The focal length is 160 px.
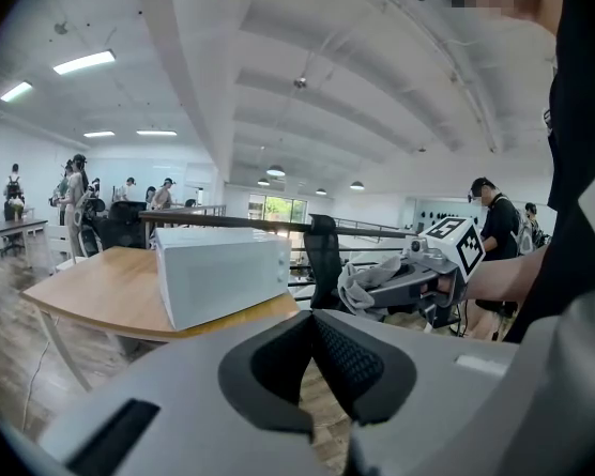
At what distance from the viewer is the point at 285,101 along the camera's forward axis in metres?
2.790

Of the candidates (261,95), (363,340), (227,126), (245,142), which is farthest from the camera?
(245,142)

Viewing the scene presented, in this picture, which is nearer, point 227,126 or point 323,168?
point 227,126

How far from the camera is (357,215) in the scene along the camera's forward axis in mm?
5576

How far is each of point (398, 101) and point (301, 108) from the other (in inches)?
81.06

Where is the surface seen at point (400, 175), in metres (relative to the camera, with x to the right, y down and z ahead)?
(3.352, -2.017, 4.444)

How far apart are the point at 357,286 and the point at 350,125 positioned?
4496mm

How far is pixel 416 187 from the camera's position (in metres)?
4.090

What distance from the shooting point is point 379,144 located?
4025mm

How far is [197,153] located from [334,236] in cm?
515.7

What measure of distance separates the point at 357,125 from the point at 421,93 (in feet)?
5.665

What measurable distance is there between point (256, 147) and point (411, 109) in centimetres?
438.4

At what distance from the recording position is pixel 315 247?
1.281m

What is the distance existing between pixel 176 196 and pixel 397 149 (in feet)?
23.027

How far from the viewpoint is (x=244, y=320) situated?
1.708ft

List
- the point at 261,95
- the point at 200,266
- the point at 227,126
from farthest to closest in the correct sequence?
1. the point at 227,126
2. the point at 261,95
3. the point at 200,266

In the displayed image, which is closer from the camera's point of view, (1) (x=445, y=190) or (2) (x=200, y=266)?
(2) (x=200, y=266)

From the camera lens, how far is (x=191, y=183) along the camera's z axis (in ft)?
14.898

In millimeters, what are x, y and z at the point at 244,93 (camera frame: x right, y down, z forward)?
(-1163, -2944, 2574)

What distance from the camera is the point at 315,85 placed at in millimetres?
2168

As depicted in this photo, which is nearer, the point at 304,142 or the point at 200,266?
the point at 200,266

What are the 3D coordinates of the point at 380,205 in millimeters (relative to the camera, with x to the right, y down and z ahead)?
(2926, -1125, 5214)

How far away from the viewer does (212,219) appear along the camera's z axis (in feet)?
3.708
